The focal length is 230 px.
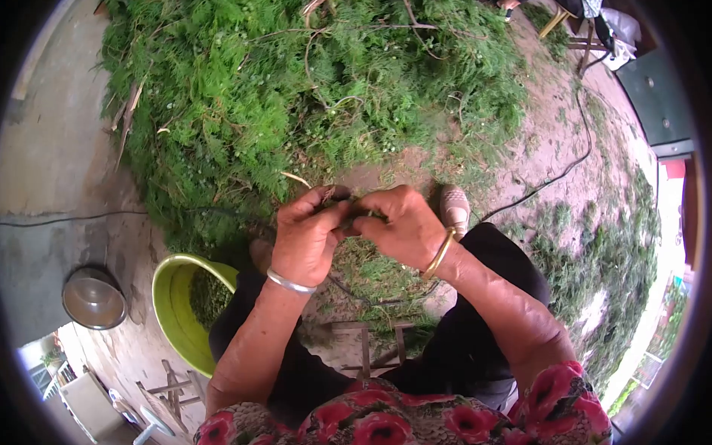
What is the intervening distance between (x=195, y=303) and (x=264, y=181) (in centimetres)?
58.6

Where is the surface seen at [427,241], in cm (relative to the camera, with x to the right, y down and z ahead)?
(6.5, 1.7, 20.4)

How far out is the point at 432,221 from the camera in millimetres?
212

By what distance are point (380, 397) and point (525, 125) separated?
0.93m

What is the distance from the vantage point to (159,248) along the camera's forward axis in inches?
27.96

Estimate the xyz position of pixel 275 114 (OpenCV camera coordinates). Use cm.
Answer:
(-21.5, -28.9, 54.6)

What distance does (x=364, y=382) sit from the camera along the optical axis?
1.089 feet

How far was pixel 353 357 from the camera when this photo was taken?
0.72 metres

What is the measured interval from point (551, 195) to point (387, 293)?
722 millimetres

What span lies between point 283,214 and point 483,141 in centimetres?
69.2

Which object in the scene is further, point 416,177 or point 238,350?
point 416,177

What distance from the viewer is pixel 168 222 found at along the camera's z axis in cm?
66.9

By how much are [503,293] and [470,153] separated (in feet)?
1.91

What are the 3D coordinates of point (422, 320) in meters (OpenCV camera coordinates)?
(0.212, 0.310, 0.667)

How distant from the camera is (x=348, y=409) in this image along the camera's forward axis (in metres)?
0.20

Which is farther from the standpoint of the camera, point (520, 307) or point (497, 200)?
point (497, 200)

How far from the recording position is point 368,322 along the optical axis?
2.286ft

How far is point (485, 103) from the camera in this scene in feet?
2.00

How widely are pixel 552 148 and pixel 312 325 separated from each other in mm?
1118

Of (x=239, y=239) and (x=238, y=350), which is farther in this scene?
(x=239, y=239)

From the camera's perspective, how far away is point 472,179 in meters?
0.66
